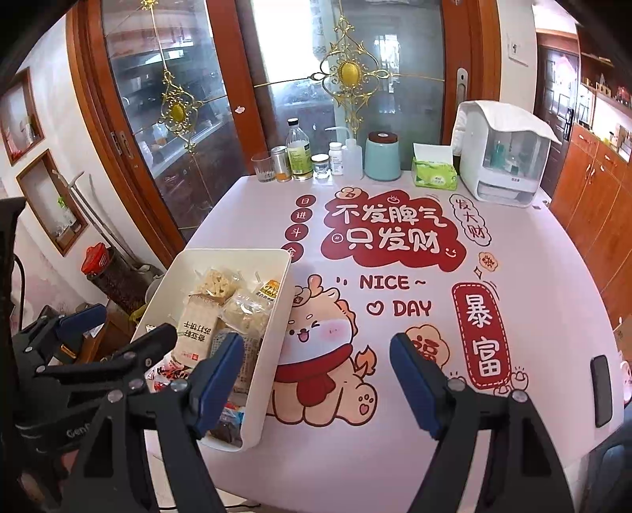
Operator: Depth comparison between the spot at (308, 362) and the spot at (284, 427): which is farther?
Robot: The spot at (308, 362)
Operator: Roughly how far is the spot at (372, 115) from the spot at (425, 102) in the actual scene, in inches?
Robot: 7.1 inches
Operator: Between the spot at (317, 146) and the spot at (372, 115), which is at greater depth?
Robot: The spot at (317, 146)
